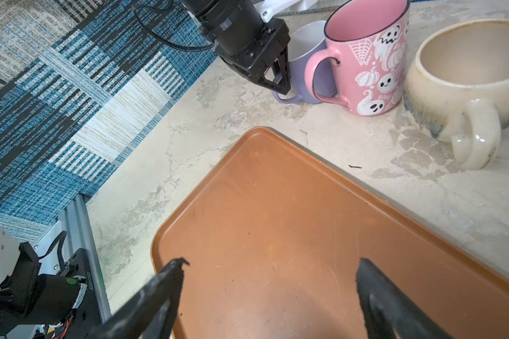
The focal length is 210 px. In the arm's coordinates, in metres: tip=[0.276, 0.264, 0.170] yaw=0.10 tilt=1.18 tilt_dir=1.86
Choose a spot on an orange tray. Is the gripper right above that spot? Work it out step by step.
Orange tray: pixel (274, 229)
Where the gripper would land: (332, 303)
Error right in the image: about -0.059 m
Error up in the image: about 0.078 m
Image right, in the arm's axes = (cos(yaw), sin(yaw)) = (cos(0.10), sin(0.10)) = (0.995, 0.100)
Image up, in the arm's axes = (-sin(yaw), cos(yaw)) = (-0.100, 0.995)
Move = error right * image right + error up * image up = -0.059 * (0.995, 0.100) + 0.078 * (-0.100, 0.995) = (-0.067, 0.072) m
New position = tip + move = (0.276, 0.264) + (-0.067, 0.072) = (0.209, 0.336) m
Length of the move = sqrt((-0.067)^2 + 0.072^2) = 0.098 m
Lined up (within 0.02 m)? 0.098 >= 0.02, so no
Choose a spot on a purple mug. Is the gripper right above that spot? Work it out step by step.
Purple mug: pixel (308, 39)
Where the gripper would land: (332, 303)
Error right in the image: about 0.041 m (as if seen from straight overhead; perspective puts the point's pixel left of the landing spot)
Error up in the image: about 0.327 m
Image right, in the arm's axes = (cos(yaw), sin(yaw)) = (cos(0.10), sin(0.10)) = (0.995, 0.100)
Image up, in the arm's axes = (-sin(yaw), cos(yaw)) = (-0.100, 0.995)
Move = error right * image right + error up * image up = 0.041 * (0.995, 0.100) + 0.327 * (-0.100, 0.995) = (0.008, 0.329) m
New position = tip + move = (0.276, 0.264) + (0.008, 0.329) = (0.284, 0.593) m
Length of the move = sqrt(0.008^2 + 0.329^2) = 0.329 m
Lined up (within 0.02 m)? 0.329 >= 0.02, so no
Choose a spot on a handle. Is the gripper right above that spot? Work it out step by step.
Handle: pixel (475, 150)
Where the gripper would land: (332, 303)
Error right in the image: about 0.141 m
Error up in the image: about 0.083 m
Image right, in the arm's axes = (cos(yaw), sin(yaw)) = (cos(0.10), sin(0.10)) = (0.995, 0.100)
Image up, in the arm's axes = (-sin(yaw), cos(yaw)) = (-0.100, 0.995)
Move = error right * image right + error up * image up = 0.141 * (0.995, 0.100) + 0.083 * (-0.100, 0.995) = (0.132, 0.097) m
New position = tip + move = (0.276, 0.264) + (0.132, 0.097) = (0.408, 0.361) m
Length of the move = sqrt(0.132^2 + 0.097^2) = 0.164 m
Lined up (within 0.02 m)? 0.164 >= 0.02, so no
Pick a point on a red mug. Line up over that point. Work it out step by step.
Red mug: pixel (365, 28)
Where the gripper would land: (332, 303)
Error right in the image: about 0.112 m
Error up in the image: about 0.264 m
Image right, in the arm's axes = (cos(yaw), sin(yaw)) = (cos(0.10), sin(0.10)) = (0.995, 0.100)
Image up, in the arm's axes = (-sin(yaw), cos(yaw)) = (-0.100, 0.995)
Move = error right * image right + error up * image up = 0.112 * (0.995, 0.100) + 0.264 * (-0.100, 0.995) = (0.085, 0.274) m
New position = tip + move = (0.276, 0.264) + (0.085, 0.274) = (0.361, 0.538) m
Length of the move = sqrt(0.085^2 + 0.274^2) = 0.287 m
Lined up already (within 0.02 m)? 0.287 >= 0.02, so no
